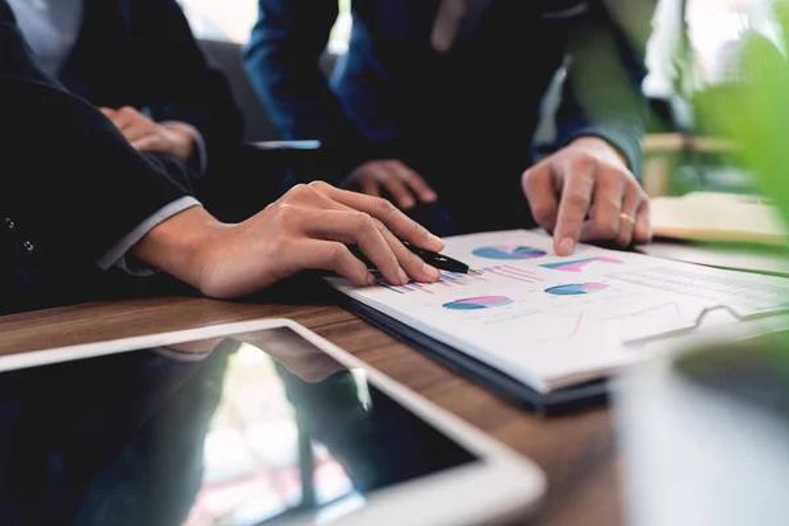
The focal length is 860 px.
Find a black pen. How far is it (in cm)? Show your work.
Location: (426, 258)
Endpoints: (350, 247), (478, 272)
Span in pixels = sqrt((478 - 350)**2 + (272 - 247)**2) = 130 px
True span ~ 10.6 cm
Distance = focal length * true span / span in pixels = 860 * 10.6 / 130 = 70.1 cm
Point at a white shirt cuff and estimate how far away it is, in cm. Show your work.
Location: (137, 234)
Endpoints: (101, 268), (188, 196)
Span in pixels = sqrt((188 - 101)**2 + (268 - 196)**2) = 113 px
True span ~ 9.4 cm
Distance = focal length * true span / span in pixels = 860 * 9.4 / 113 = 71.5 cm
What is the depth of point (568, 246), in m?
0.77
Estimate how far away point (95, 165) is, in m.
0.71
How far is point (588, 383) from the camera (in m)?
0.47
